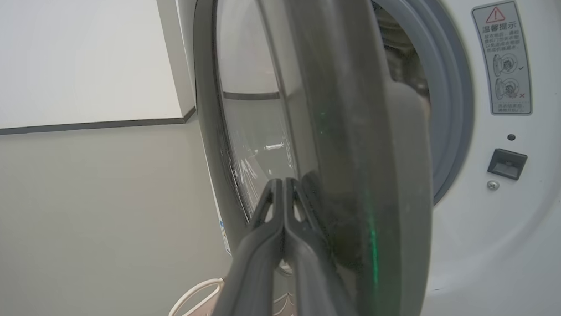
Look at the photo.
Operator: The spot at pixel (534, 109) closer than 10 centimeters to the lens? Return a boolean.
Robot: False
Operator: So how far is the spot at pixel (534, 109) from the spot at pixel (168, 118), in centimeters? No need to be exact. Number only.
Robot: 167
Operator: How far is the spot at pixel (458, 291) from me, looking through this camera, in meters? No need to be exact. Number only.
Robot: 0.26
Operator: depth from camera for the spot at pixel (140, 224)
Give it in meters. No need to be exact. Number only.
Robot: 0.86
